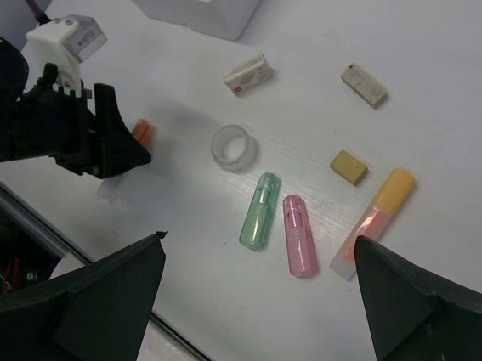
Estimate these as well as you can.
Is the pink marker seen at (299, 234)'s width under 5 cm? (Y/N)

Y

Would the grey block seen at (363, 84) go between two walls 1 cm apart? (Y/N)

N

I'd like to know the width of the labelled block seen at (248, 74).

3 cm

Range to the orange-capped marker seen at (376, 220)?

31 cm

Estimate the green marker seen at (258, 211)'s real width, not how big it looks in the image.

3 cm

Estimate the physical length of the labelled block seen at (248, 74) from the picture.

5 cm

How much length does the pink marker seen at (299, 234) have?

9 cm

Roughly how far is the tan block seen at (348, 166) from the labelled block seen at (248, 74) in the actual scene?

16 cm

